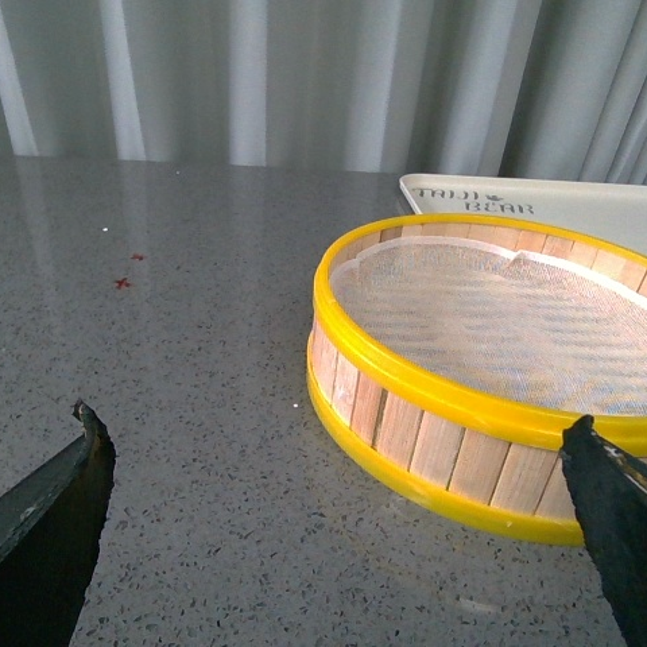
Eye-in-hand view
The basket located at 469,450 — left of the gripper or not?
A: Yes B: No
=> B
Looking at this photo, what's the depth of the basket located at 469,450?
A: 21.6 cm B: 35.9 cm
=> A
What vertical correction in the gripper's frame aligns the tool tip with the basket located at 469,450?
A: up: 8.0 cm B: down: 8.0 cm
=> B
